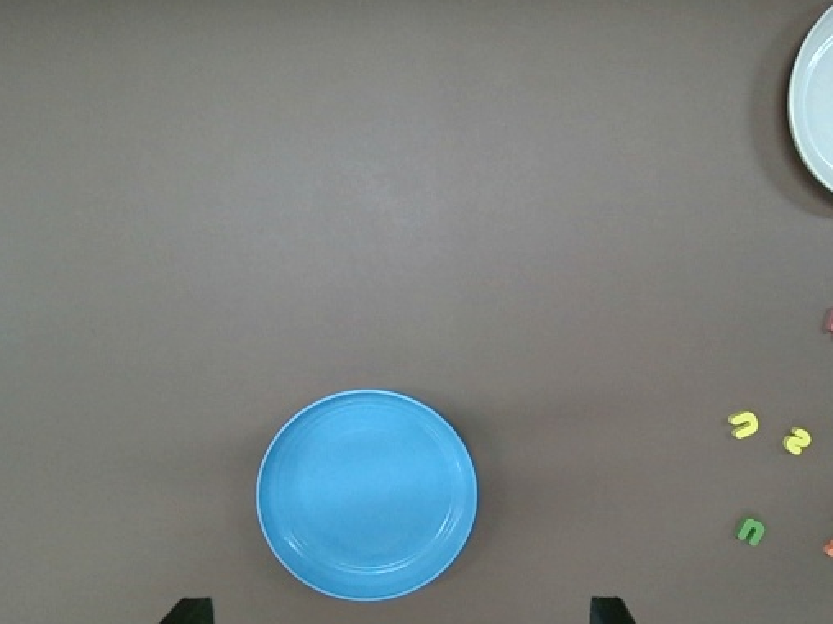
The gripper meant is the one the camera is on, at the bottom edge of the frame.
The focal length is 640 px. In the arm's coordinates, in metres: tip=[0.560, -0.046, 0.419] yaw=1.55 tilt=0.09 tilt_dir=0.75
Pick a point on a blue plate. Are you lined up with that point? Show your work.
Blue plate: pixel (368, 477)
Going straight down, the gripper lands at: (404, 369)
Offset right in the image: about -0.036 m
Offset up in the image: about -0.100 m
Image right, in the arm's axes = (cos(yaw), sin(yaw)) = (cos(1.55), sin(1.55)) = (0.021, 1.000)
Image up, in the arm's axes = (-sin(yaw), cos(yaw)) = (-1.000, 0.021)
Move = offset right * image right + offset up * image up = -0.036 * (0.021, 1.000) + (-0.100) * (-1.000, 0.021) = (0.099, -0.038) m
Goal = tip + move = (0.560, -0.046) + (0.099, -0.038) = (0.659, -0.084) m
Distance to move = sqrt(0.099^2 + (-0.038)^2) = 0.106 m
Lined up (within 0.02 m)? 0.106 >= 0.02, so no
